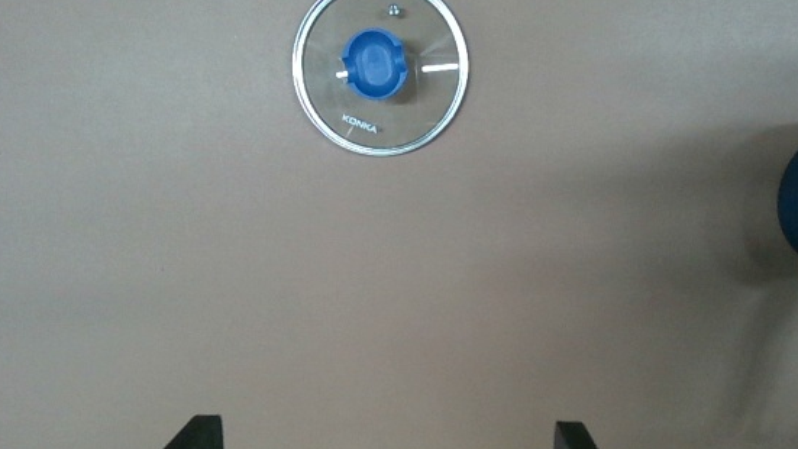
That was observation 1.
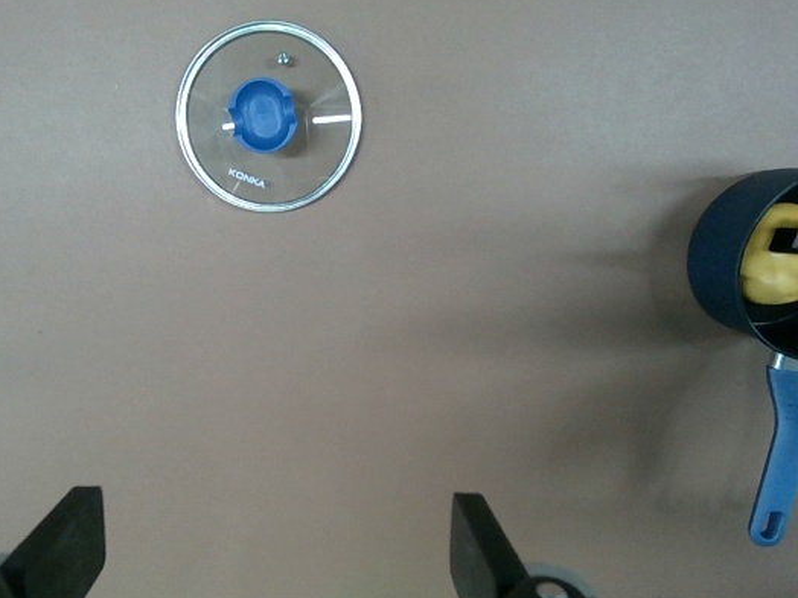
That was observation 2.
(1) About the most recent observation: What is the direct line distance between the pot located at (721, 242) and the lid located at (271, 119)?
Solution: Around 40.8 cm, point to point.
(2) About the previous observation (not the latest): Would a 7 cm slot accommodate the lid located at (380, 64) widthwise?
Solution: No
